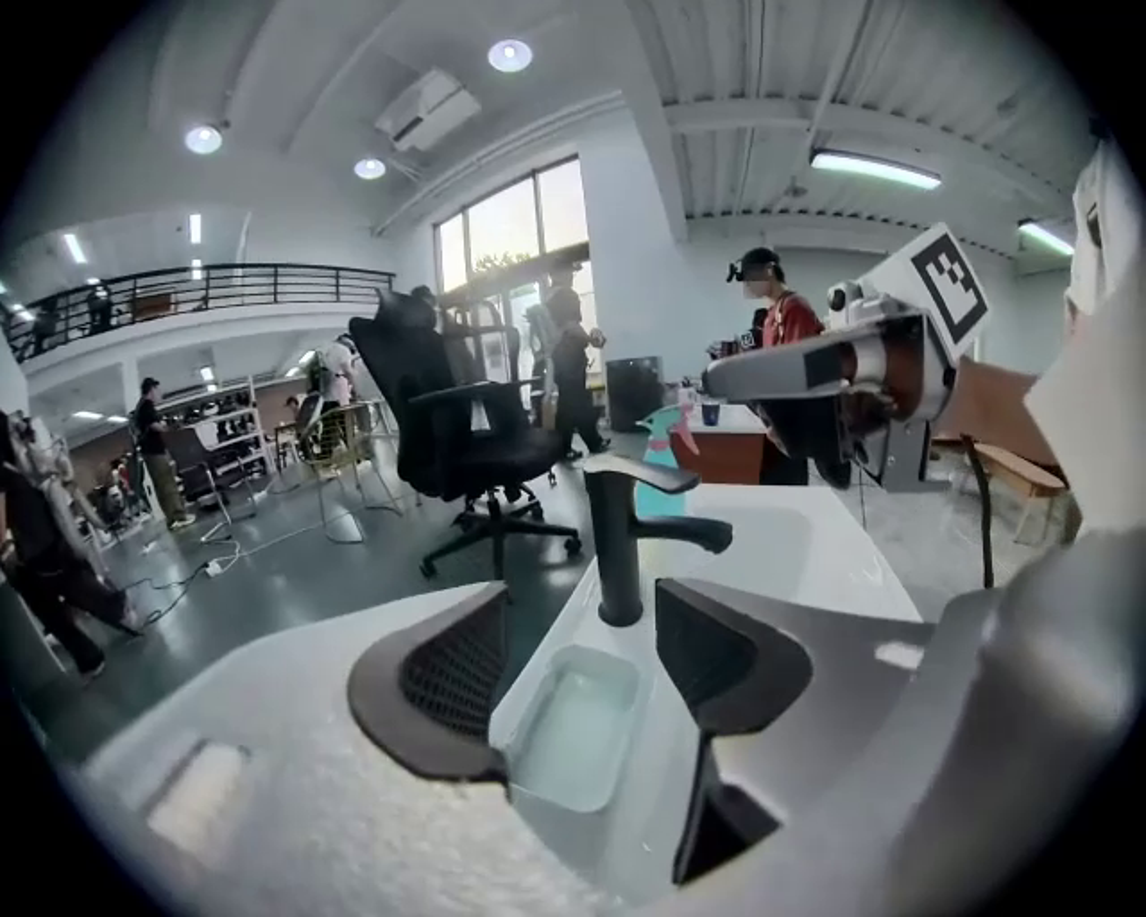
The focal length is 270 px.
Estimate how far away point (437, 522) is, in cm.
148.5
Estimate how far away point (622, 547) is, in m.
0.226
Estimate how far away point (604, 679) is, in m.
0.195
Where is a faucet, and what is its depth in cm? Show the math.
Location: (611, 475)
Opposite edges: (596, 542), (732, 528)
Size in the image = sqrt((732 - 596)**2 + (542 - 528)**2) = 137 px
Actual size ~ 11.2 cm
Depth = focal length * actual size / size in the image = 270 * 11.2 / 137 = 22.1 cm
